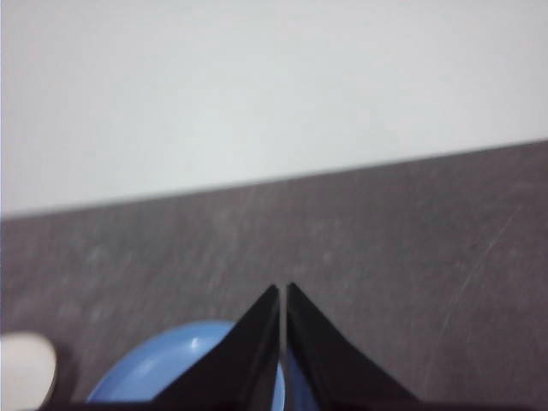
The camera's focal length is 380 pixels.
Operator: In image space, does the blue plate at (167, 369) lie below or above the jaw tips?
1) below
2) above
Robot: 1
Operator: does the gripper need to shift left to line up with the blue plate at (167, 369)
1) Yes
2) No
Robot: 1
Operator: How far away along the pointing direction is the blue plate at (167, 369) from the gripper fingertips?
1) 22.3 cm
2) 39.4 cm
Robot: 1
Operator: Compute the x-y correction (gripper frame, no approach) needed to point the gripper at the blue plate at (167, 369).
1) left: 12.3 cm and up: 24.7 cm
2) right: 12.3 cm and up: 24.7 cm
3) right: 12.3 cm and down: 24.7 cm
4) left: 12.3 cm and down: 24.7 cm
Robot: 4
